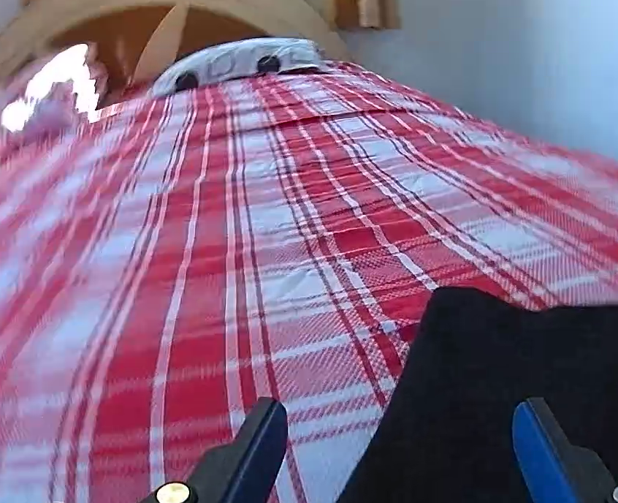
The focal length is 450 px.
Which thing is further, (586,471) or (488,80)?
(488,80)

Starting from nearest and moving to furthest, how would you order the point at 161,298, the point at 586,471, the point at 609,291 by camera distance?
the point at 586,471 < the point at 609,291 < the point at 161,298

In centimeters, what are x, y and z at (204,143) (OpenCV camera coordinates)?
(-18.2, -18.3, 74.3)

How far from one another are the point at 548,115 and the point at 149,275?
160.1cm

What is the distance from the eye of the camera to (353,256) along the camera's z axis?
336mm

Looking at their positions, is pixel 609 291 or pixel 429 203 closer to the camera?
pixel 609 291

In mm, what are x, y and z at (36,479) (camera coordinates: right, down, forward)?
(-143, 106, 174)

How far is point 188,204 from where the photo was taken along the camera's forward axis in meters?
0.52

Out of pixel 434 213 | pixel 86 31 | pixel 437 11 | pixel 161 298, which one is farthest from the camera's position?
pixel 437 11

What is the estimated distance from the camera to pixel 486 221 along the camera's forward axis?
34.2cm

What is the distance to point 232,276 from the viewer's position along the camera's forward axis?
340 mm

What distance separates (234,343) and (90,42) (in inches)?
66.53

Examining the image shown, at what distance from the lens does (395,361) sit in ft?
0.67

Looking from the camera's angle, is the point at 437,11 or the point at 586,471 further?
the point at 437,11

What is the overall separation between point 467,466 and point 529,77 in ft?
5.78

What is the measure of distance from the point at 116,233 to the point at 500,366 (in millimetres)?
432

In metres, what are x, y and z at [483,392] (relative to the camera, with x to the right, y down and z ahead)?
(0.072, 0.059, 0.172)

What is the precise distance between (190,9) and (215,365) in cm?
163.6

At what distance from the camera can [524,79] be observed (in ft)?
5.08

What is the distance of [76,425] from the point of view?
20.4 centimetres

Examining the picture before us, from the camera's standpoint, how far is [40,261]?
1.511 feet

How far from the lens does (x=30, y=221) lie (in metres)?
0.59

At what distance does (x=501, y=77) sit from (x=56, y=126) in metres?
1.66
